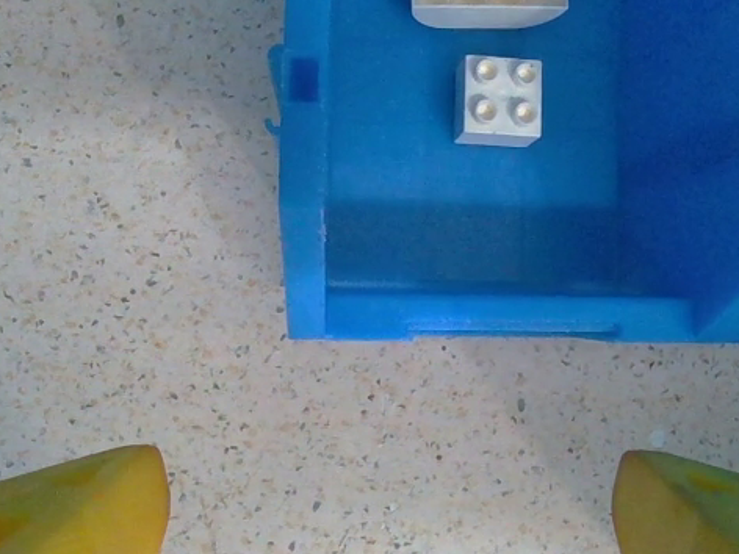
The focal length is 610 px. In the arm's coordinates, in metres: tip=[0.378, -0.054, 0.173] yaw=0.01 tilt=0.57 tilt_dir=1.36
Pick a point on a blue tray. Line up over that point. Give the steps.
Blue tray: at (695, 197)
Where the gripper would land: (337, 375)
Error right in the picture ~ 0.129 m
Error up in the picture ~ 0.068 m
Picture right, in the arm's axes = (cos(yaw), sin(yaw)) = (cos(0.01), sin(0.01)) = (1.000, 0.010)
Picture up, in the arm's axes = (-sin(yaw), cos(yaw)) = (-0.010, 1.000)
Move = error right * picture right + error up * picture up = 0.129 * (1.000, 0.010) + 0.068 * (-0.010, 1.000) = (0.128, 0.069) m
Goal = tip + move = (0.378, -0.054) + (0.128, 0.069) = (0.506, 0.015) m
Length of the move = sqrt(0.128**2 + 0.069**2) = 0.145 m
Already lined up (within 0.02 m)? 0.145 >= 0.02, so no
